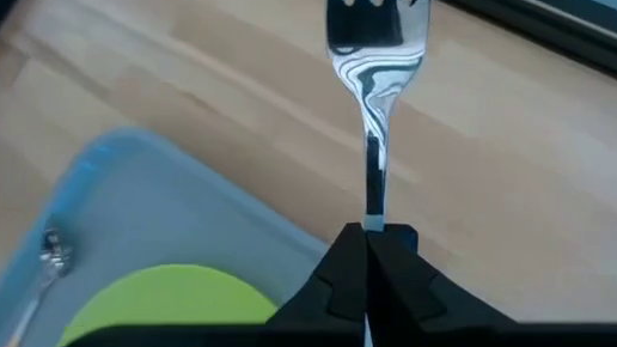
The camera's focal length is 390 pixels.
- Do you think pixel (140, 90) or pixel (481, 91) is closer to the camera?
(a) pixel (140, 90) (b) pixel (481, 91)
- b
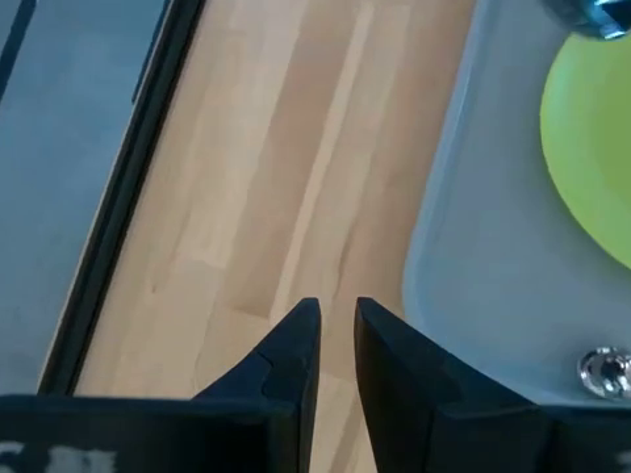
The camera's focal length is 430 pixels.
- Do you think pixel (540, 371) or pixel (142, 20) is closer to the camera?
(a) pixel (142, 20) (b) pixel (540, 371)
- b
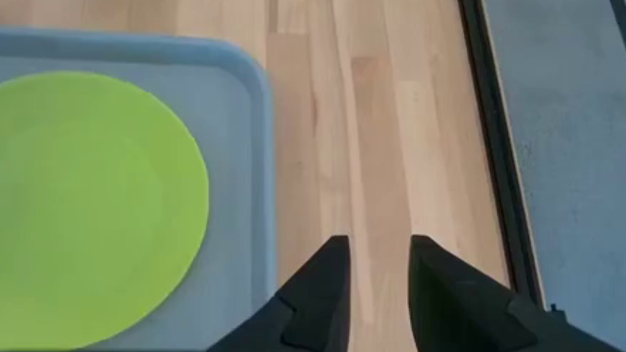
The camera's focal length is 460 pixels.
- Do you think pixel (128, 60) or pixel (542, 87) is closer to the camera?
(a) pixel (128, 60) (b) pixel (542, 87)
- a
